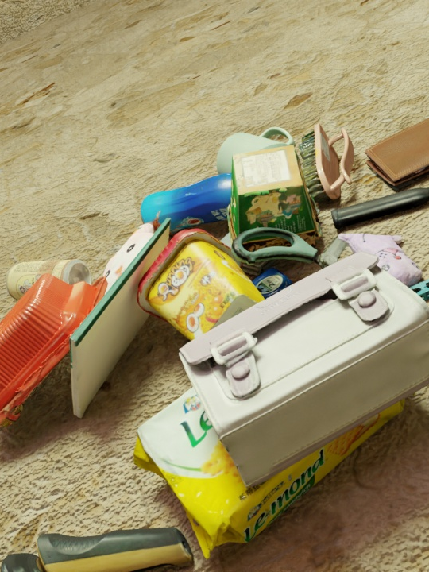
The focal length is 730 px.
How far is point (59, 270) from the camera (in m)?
1.02
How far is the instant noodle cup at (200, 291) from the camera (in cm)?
82.8
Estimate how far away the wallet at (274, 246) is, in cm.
97.6
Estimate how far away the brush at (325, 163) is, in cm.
103.4
